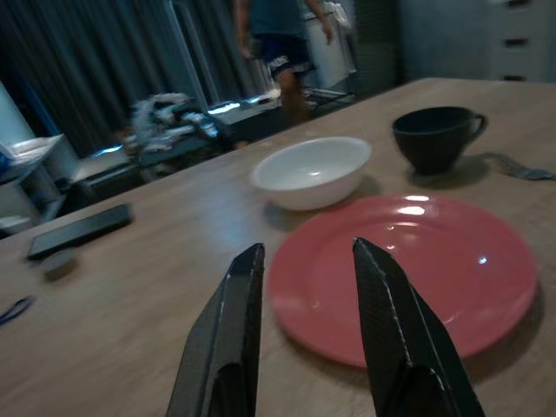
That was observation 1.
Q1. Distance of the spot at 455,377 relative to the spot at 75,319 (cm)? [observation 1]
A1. About 43.4 cm

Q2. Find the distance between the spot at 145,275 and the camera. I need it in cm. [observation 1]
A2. About 44.1 cm

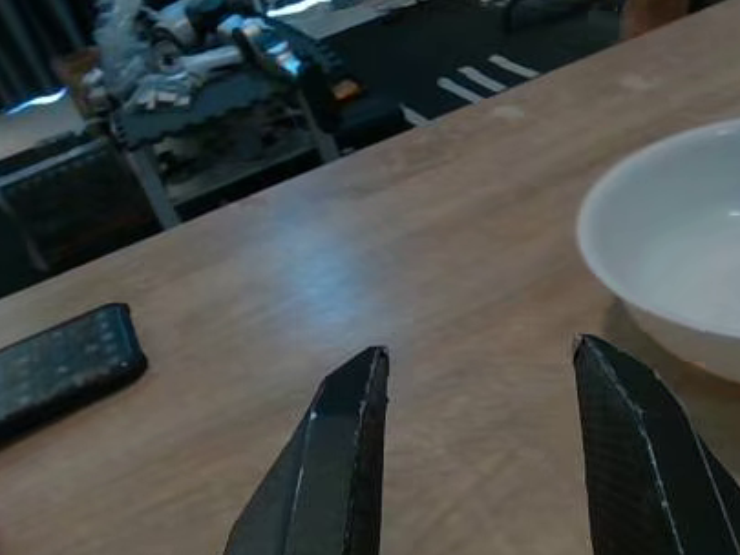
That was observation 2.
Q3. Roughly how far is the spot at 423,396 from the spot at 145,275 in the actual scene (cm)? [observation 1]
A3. About 42.4 cm

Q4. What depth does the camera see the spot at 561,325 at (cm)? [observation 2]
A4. About 33.6 cm

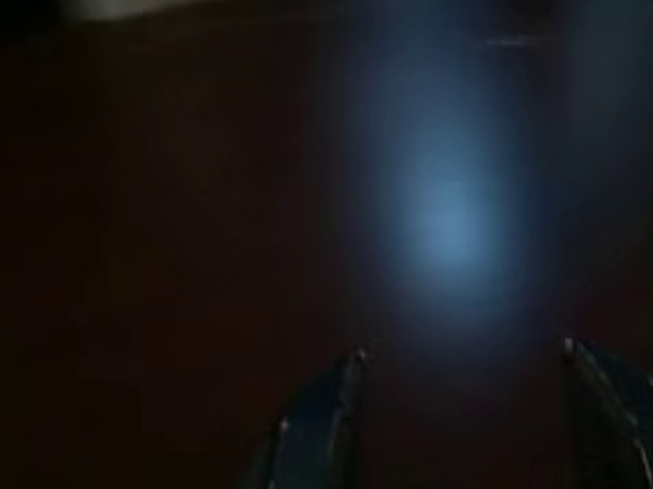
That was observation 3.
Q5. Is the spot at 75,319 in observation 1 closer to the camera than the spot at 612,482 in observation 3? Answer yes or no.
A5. No

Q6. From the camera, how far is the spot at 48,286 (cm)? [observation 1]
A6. About 48.1 cm

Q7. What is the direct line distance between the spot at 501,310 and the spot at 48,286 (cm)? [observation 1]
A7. About 51.7 cm

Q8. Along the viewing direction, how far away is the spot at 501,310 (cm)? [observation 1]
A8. About 24.6 cm

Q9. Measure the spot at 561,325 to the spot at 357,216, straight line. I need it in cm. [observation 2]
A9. About 18.9 cm

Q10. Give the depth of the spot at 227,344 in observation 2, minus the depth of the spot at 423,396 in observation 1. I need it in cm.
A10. 33.9 cm

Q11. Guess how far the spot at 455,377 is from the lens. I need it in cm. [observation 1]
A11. About 6.6 cm

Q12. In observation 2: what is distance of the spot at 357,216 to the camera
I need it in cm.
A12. About 49.0 cm

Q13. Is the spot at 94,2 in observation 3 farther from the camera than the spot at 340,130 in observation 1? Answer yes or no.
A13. Yes

